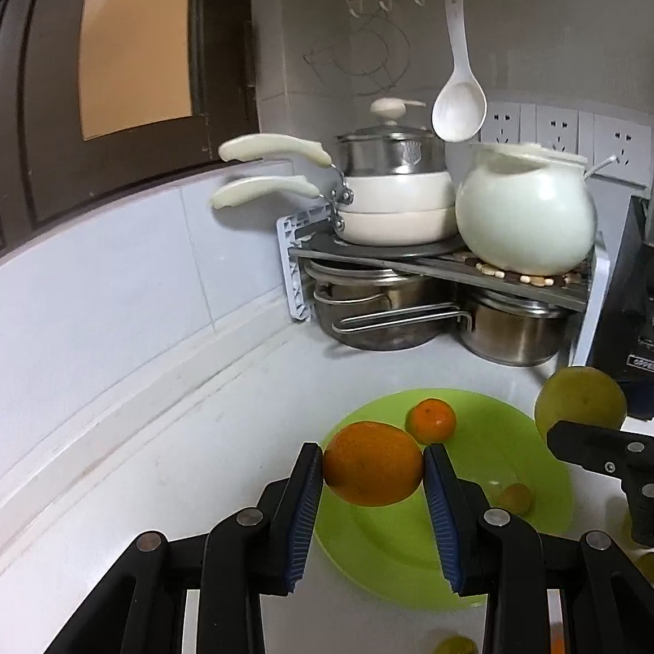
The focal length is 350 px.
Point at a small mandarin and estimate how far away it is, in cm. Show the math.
Position in the image: (431, 418)
Edge pixels: (415, 405), (448, 438)
Span in the image = sqrt((448 - 415)^2 + (438 - 405)^2) = 47 px
Real span ≈ 4.3 cm
Distance from the camera = focal length * real span / span in the image = 350 * 4.3 / 47 = 32.0 cm
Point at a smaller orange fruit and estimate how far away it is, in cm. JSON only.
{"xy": [515, 497], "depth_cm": 23.5}
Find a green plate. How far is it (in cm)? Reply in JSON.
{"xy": [490, 426], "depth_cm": 31.7}
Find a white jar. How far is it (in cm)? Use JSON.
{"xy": [525, 213], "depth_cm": 26.7}
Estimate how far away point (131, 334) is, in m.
0.326
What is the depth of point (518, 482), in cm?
24.8
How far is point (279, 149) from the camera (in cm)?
32.3
